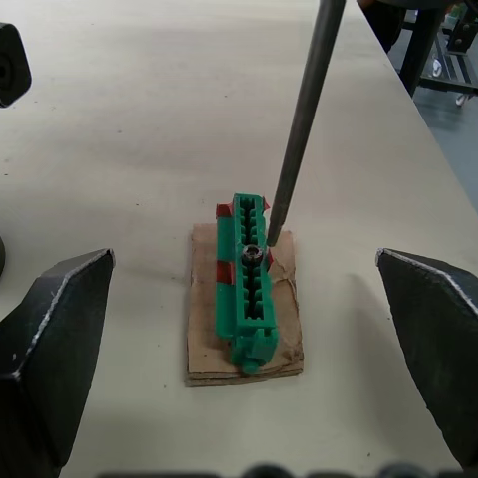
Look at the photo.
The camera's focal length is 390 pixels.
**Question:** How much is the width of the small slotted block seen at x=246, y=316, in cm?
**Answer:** 1.3cm

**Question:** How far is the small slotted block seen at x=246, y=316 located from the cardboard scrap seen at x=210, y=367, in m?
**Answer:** 0.014m

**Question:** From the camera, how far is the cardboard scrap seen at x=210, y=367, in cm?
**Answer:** 8.7cm

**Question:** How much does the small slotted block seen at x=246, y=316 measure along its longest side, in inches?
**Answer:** 1.7in

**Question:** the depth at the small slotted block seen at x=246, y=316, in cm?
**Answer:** 8.6cm

